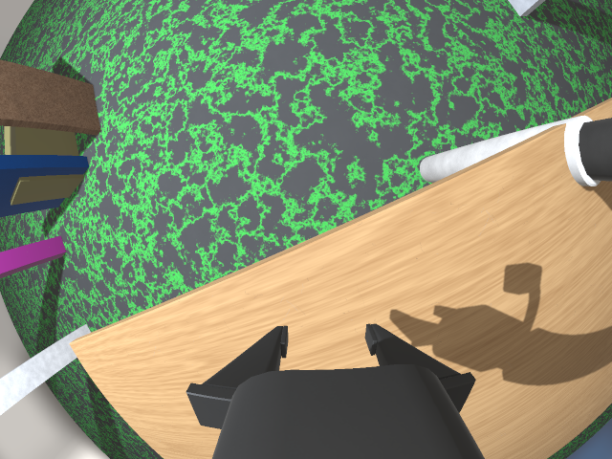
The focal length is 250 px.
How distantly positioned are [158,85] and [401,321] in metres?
1.171

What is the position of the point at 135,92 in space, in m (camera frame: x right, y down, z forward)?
(-0.774, -0.622, 0.833)

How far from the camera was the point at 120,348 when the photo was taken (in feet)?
0.978

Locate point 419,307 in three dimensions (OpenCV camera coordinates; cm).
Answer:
(11.5, 7.9, 22.9)

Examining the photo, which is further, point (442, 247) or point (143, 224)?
point (143, 224)

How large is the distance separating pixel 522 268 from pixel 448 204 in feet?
0.428

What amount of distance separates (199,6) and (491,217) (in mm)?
1299

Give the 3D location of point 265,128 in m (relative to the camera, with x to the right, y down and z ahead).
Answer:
(-0.139, -0.346, 0.806)

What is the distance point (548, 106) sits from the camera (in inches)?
24.79

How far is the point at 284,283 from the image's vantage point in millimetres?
240

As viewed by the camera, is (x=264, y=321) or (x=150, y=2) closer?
(x=264, y=321)

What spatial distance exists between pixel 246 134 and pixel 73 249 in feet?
4.192

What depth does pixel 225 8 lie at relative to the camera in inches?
28.64

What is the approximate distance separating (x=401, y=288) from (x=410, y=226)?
6.1 centimetres

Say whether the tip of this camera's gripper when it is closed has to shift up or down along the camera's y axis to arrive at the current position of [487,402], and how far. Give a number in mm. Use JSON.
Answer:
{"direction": "down", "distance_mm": 200}

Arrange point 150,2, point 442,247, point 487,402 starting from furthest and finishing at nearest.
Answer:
point 150,2 > point 487,402 > point 442,247

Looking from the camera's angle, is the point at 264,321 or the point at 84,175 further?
the point at 84,175

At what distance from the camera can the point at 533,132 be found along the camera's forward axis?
0.238m

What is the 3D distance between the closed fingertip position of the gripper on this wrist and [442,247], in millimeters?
152

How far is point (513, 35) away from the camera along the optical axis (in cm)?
59.1

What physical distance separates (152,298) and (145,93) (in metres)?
0.934

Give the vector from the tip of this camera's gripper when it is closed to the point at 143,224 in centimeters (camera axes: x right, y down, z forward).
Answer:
(-71.1, -7.9, 79.9)

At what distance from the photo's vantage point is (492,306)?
0.218m

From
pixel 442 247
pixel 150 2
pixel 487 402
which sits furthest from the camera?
pixel 150 2

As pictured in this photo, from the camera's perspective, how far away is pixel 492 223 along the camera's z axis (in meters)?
0.205

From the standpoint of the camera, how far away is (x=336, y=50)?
726 millimetres

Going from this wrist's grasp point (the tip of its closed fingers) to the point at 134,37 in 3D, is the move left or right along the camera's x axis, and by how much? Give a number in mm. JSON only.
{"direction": "left", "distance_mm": 873}
